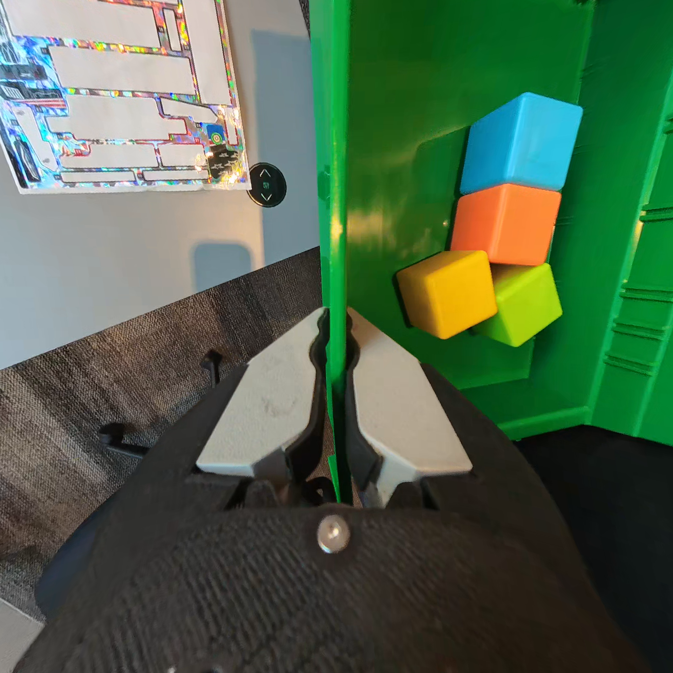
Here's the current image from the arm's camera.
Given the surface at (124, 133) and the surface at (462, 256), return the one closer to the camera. the surface at (462, 256)
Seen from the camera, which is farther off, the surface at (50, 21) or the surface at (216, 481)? the surface at (50, 21)
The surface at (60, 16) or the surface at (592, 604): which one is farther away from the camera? the surface at (60, 16)
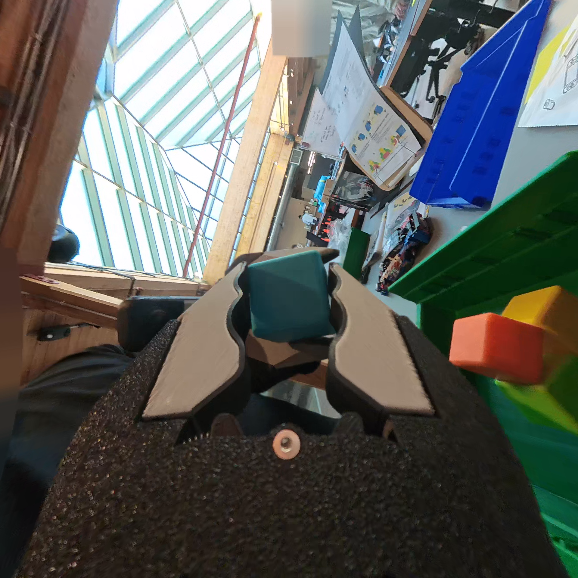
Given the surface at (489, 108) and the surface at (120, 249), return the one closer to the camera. the surface at (489, 108)
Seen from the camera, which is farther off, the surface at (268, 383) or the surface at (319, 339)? the surface at (268, 383)
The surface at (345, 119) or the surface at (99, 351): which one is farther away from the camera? the surface at (345, 119)
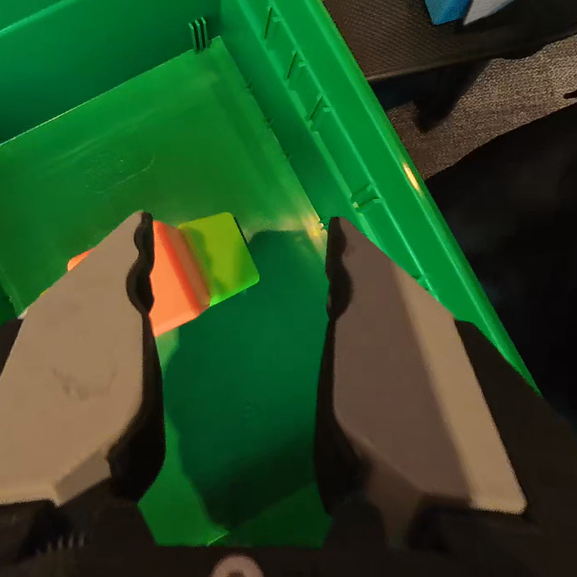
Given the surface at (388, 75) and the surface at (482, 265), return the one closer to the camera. the surface at (482, 265)
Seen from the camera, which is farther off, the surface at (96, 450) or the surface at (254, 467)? the surface at (254, 467)
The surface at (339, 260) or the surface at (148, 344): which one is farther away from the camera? the surface at (339, 260)
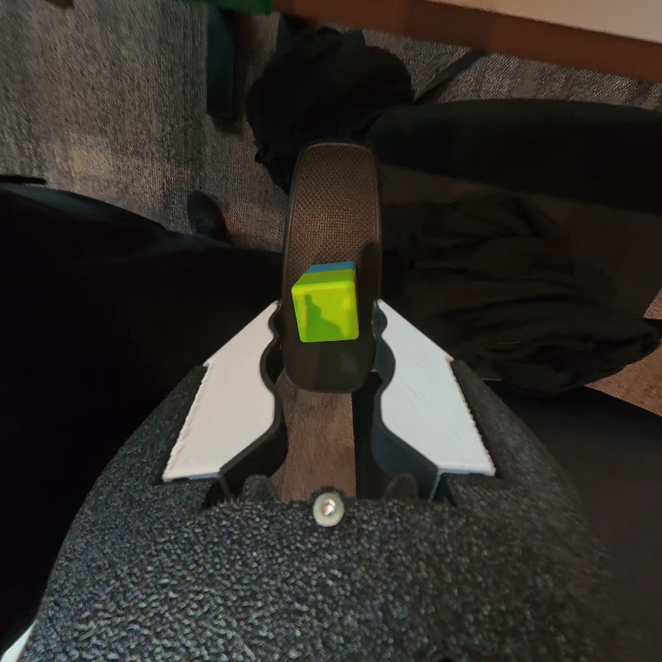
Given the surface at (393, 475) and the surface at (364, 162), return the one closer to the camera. the surface at (393, 475)
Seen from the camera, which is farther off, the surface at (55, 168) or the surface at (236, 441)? the surface at (55, 168)
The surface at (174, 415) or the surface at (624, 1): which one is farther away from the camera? the surface at (624, 1)
